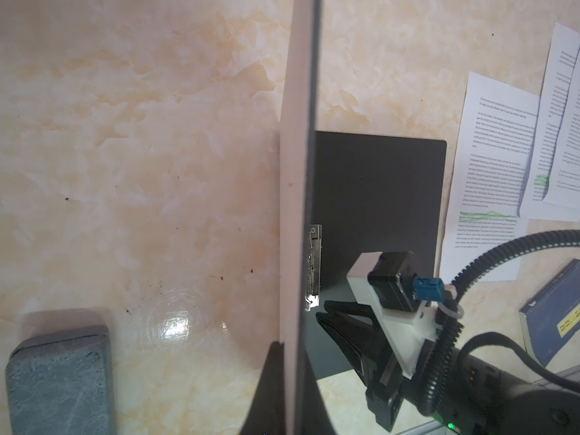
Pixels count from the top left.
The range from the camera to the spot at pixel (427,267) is 377 millimeters.
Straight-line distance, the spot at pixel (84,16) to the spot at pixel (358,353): 363 millimeters.
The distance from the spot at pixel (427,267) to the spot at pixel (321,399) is 371 millimeters.
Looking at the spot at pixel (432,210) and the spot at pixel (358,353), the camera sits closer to the spot at pixel (358,353).
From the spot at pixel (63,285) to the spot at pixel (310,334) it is 270 millimeters.
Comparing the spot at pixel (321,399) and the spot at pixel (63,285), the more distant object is the spot at pixel (63,285).
